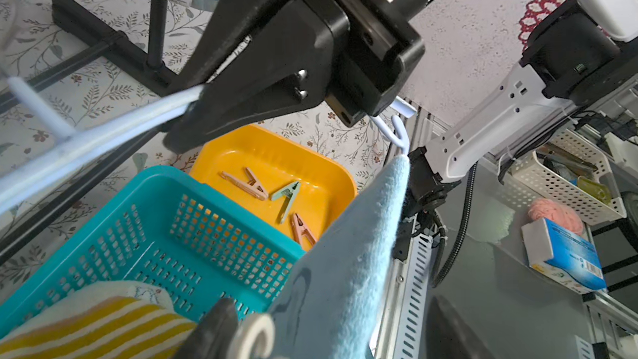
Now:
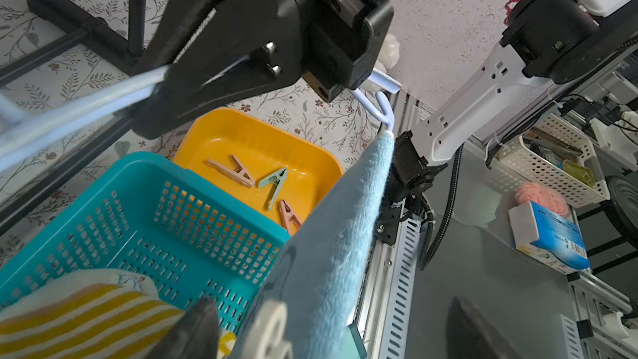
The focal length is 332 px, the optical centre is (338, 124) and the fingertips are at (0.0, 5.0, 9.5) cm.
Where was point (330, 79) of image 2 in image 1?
[353, 105]
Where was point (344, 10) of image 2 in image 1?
[375, 43]
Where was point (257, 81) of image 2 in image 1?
[282, 102]
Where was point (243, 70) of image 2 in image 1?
[270, 91]
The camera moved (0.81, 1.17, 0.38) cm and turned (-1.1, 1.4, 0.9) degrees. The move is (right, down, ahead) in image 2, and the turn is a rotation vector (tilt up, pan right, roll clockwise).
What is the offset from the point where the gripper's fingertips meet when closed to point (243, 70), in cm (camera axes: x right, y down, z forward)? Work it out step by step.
In image 1: (270, 91)
Lens distortion: small, but non-square pixels can throw off triangulation
Depth by eye ≈ 14.4 cm
Right of the camera = (x − centre x) × depth ÷ focal length = (243 − 338) × 14.4 ÷ 332 = -4.1 cm
Down from the camera = (y − centre y) × depth ÷ focal length = (70 − 124) × 14.4 ÷ 332 = -2.3 cm
From the fingertips = (right, down, depth) − fingertips = (-4.1, -2.3, 14.4) − (0.0, 5.0, 9.5) = (-4.1, -7.3, 4.9) cm
Would closing now pinch that exact spot? no
